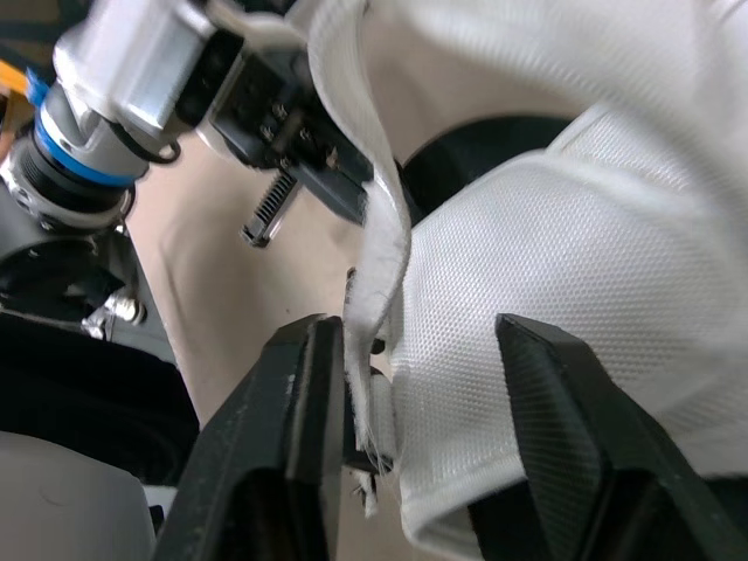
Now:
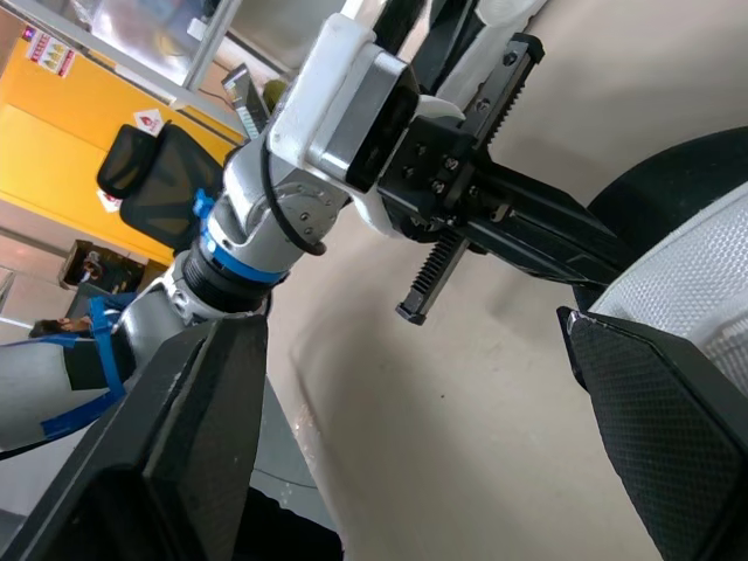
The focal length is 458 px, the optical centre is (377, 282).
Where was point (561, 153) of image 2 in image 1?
[416, 85]
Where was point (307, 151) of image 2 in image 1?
[111, 100]
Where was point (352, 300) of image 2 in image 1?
[220, 198]
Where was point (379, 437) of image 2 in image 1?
[233, 339]
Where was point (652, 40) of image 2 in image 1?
out of view
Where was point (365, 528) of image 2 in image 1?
hidden
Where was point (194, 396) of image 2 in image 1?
on the gripper
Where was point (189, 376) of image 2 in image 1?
on the gripper
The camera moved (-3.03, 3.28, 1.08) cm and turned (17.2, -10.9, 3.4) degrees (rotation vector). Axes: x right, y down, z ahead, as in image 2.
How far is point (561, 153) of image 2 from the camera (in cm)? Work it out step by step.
Match in image 1: (416, 85)
Lens distortion: small
With the camera's turn undone = (416, 85) rotated by (-17.2, 10.9, -3.4) degrees = (493, 226)
Parallax in y = 226 - 153 = 73 px
Pixels from centre = 226 - 282 = -56 px
Depth = (focal length · move down - pixels from centre · move ahead) / parallax = (458 · 3.28 - (-56) · 1.08) / 73 = (1502.24 - (-60.48)) / 73 = 1562.72 / 73 = 21.4 cm
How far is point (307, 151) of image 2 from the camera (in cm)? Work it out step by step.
Match in image 1: (111, 100)
Lens distortion: small
With the camera's turn undone = (111, 100) rotated by (-17.2, 10.9, -3.4) degrees = (224, 266)
Parallax in y = 266 - 151 = 115 px
Pixels from centre = 266 - 282 = -16 px
Depth = (focal length · move down - pixels from centre · move ahead) / parallax = (458 · 3.28 - (-16) · 1.08) / 115 = (1502.24 - (-17.28)) / 115 = 1519.52 / 115 = 13.2 cm
